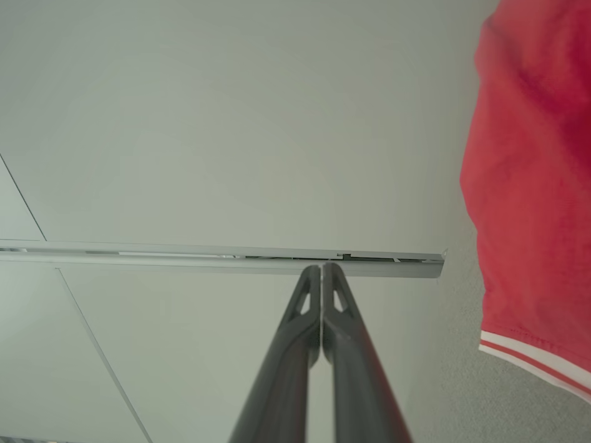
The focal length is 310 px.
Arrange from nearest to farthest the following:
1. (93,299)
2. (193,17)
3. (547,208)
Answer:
(547,208), (193,17), (93,299)

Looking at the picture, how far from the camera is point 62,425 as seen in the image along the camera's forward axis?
1139 mm

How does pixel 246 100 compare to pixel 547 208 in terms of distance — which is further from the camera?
pixel 246 100

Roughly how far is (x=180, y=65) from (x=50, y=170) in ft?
1.500

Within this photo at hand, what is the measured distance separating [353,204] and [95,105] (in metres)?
0.619

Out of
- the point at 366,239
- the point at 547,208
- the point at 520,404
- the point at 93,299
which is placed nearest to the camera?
the point at 547,208

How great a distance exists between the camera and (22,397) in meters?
1.087

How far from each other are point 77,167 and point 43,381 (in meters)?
0.810

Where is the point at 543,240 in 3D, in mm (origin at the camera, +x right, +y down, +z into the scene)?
(115, 8, 132)

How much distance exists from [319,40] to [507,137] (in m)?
0.540

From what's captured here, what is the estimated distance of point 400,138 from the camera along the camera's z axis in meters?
0.643

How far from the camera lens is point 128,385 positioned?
3.863 feet

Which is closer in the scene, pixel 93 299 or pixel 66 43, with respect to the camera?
pixel 66 43

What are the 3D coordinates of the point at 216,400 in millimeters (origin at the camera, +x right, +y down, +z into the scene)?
(-301, 680, 1145)

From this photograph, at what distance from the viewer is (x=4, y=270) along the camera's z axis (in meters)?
1.004

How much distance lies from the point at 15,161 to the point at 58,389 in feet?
2.603

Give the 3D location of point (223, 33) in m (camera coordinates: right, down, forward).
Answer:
(-0.135, -0.357, 0.620)

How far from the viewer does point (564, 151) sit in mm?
111

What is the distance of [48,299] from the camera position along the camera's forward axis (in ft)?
3.367

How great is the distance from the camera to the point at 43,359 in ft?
3.474

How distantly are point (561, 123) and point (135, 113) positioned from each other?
0.786m

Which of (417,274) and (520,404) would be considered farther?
(417,274)

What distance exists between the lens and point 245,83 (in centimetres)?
65.4
